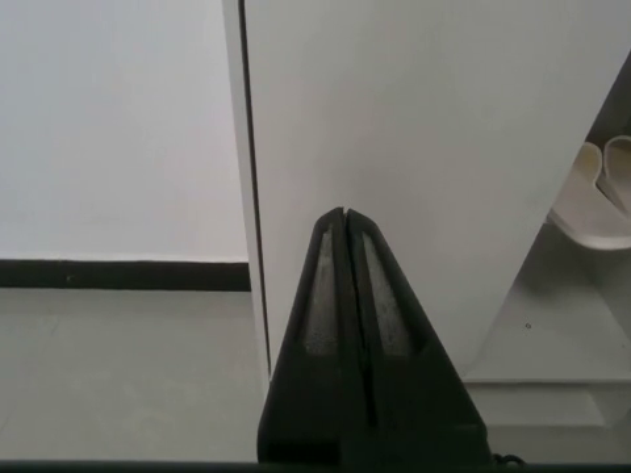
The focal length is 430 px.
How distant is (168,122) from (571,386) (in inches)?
23.88

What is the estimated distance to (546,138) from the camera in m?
0.266

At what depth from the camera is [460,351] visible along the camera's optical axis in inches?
16.11

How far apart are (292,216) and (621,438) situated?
0.535 meters

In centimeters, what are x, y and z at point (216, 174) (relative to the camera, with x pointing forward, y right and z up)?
(55.3, -12.8, 8.0)

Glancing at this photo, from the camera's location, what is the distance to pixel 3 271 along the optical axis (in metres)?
0.651

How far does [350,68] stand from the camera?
23.1 cm

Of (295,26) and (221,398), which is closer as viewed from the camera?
(295,26)

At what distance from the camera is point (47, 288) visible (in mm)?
671

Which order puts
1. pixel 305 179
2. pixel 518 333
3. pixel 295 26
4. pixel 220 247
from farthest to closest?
pixel 220 247 > pixel 518 333 > pixel 305 179 > pixel 295 26

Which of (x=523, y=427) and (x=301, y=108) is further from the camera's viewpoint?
(x=523, y=427)

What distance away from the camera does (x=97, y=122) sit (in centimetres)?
50.9

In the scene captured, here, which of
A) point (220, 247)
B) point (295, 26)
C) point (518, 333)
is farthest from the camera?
point (220, 247)

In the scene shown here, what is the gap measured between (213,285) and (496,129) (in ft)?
1.655

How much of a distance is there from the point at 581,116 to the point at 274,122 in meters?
0.180

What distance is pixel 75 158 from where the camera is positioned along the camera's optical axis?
53.9 centimetres

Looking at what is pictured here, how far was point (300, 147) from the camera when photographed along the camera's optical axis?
26.0 centimetres

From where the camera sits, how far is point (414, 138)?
0.855 ft

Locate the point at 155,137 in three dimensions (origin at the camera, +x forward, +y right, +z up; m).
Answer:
(0.520, -0.193, 0.120)

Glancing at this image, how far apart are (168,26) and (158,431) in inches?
18.14

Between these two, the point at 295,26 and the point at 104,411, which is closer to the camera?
the point at 295,26

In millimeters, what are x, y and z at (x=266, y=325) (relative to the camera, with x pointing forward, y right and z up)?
(369, -43, -75)

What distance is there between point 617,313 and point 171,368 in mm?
565
